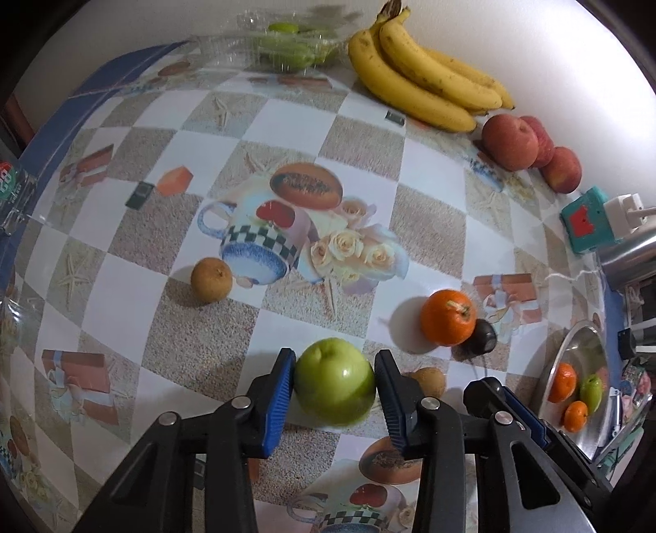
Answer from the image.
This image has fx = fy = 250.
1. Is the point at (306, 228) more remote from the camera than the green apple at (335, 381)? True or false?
true
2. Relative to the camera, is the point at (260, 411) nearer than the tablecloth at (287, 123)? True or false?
true
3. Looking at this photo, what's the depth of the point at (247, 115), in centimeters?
About 17.3 cm from the camera.
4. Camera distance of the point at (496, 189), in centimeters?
Its depth is about 20.8 cm.
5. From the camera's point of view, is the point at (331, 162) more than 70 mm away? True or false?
true
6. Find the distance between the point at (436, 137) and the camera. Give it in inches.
It's roughly 8.2 in from the lens.
